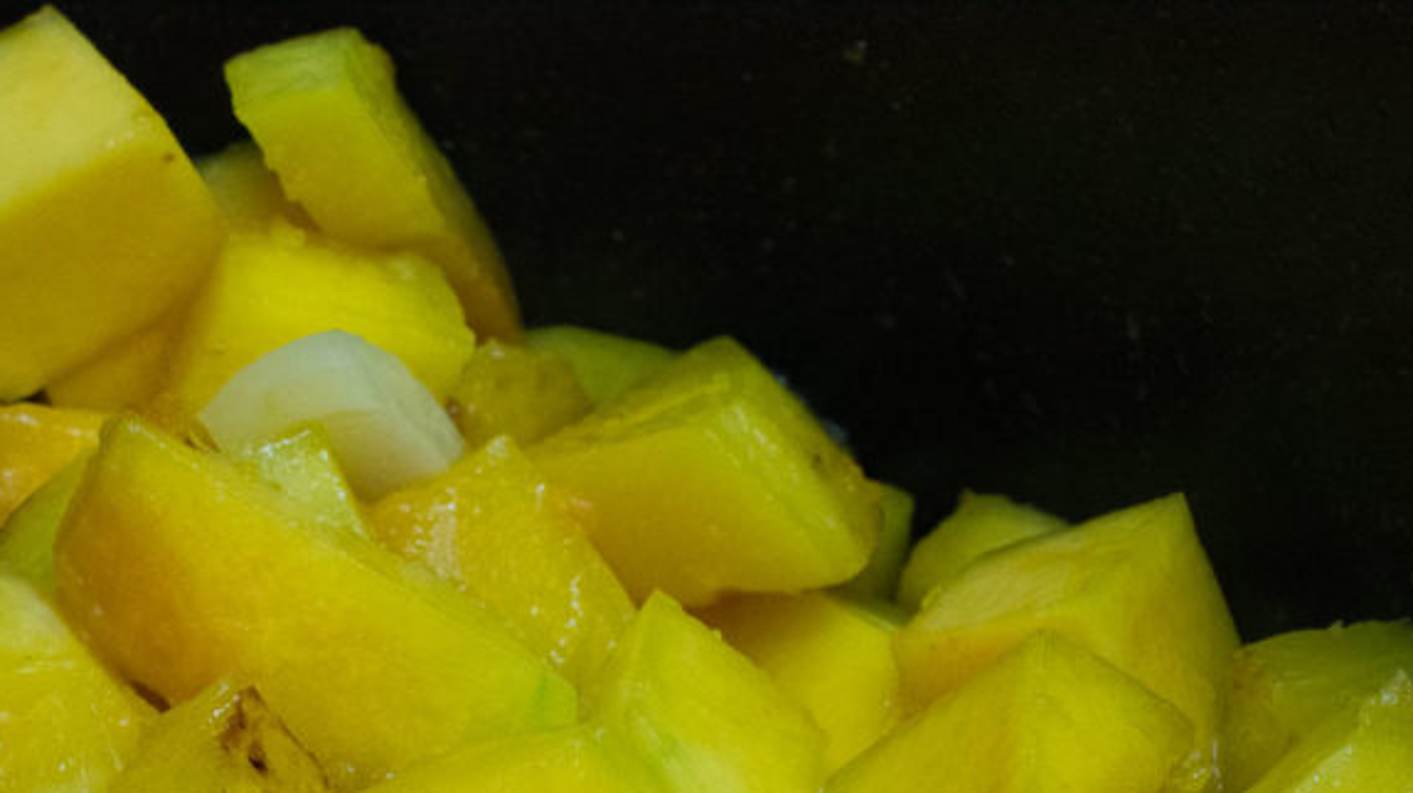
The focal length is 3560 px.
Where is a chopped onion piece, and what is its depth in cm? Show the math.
Location: (340, 407)
Endpoints: (225, 385), (461, 439)
Size in pixels = √((461 - 225)² + (439 - 385)²) = 242 px
Real size ≈ 1.9 cm
Depth = focal length · real size / size in pixels = 3560 · 1.9 / 242 = 28.0 cm
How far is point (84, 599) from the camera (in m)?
0.257
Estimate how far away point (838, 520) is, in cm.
27.5
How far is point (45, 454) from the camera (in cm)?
28.4
